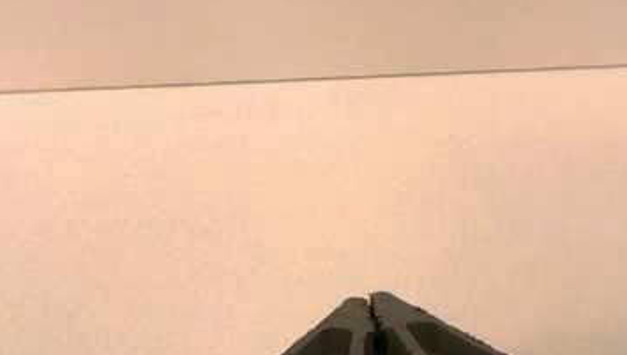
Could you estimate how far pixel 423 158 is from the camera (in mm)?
633

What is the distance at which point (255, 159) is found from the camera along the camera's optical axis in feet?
2.045

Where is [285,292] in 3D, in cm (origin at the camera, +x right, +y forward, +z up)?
(-2.0, 53.9, -8.1)

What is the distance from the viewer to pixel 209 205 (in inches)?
23.20

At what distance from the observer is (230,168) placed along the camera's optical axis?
616mm

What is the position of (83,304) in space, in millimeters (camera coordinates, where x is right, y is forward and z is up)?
(-158, 528, -88)

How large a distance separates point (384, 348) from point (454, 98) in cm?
58.4

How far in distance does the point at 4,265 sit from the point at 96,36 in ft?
0.666

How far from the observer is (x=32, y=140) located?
63.0 cm

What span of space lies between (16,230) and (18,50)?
159mm

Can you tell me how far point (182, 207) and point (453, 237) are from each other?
207 mm

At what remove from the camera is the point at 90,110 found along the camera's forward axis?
2.152ft

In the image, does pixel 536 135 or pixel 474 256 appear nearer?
pixel 474 256

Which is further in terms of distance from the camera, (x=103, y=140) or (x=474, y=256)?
(x=103, y=140)

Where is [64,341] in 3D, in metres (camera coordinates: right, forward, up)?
(-0.165, 0.508, -0.110)

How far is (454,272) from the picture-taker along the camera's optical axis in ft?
1.824

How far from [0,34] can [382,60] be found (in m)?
0.320

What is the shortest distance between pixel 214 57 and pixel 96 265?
213 mm

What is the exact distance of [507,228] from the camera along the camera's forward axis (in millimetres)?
586

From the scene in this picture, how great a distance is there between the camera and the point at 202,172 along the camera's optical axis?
24.14 inches
